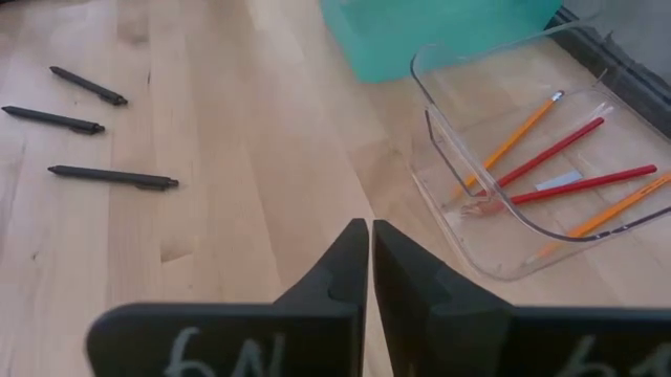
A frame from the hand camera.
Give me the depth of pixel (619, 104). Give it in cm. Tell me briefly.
Maybe 33.9 cm.
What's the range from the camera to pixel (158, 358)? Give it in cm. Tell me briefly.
Roughly 3.6 cm from the viewpoint.
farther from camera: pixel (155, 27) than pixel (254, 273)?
Yes.
